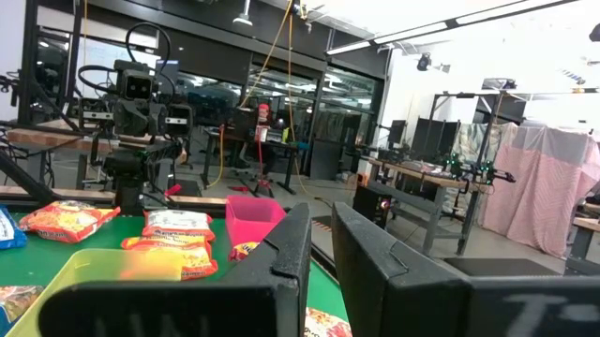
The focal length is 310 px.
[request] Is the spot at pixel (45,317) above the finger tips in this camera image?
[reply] no
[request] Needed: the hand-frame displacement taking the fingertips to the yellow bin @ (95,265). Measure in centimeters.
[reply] left 24.9 cm / down 17.7 cm / forward 19.3 cm
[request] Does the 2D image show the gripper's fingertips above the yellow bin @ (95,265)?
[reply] yes
